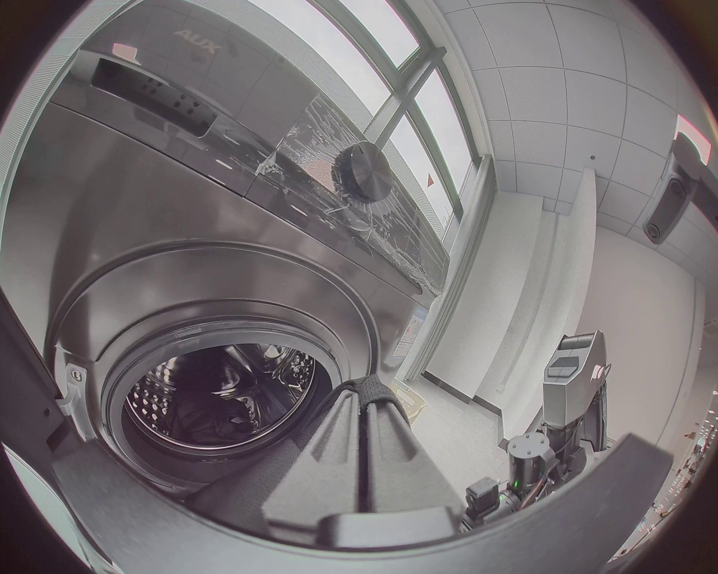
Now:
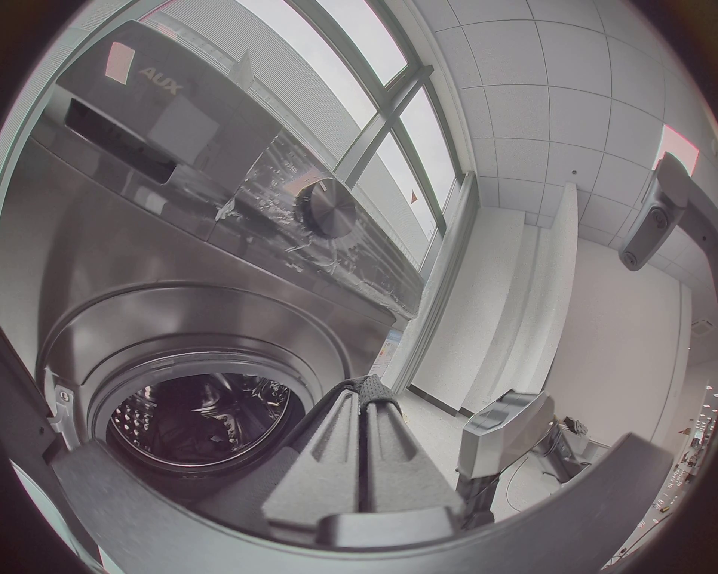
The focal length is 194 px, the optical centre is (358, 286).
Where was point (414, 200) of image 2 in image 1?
[431, 183]
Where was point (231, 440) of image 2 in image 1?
[252, 421]
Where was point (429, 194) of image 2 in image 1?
[445, 178]
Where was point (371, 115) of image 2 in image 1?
[385, 98]
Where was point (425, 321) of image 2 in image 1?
[441, 307]
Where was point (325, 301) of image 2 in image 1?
[359, 269]
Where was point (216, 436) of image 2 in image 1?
[237, 417]
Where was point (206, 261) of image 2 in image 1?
[242, 219]
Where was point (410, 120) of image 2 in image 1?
[424, 102]
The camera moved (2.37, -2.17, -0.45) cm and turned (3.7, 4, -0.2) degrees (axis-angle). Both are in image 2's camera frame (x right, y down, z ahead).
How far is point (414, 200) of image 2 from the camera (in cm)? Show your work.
Match in image 1: (431, 183)
Lens distortion: too large to triangulate
Depth ≈ 163.5 cm
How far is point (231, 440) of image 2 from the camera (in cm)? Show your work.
Match in image 1: (252, 421)
Lens distortion: too large to triangulate
Depth ≈ 30.1 cm
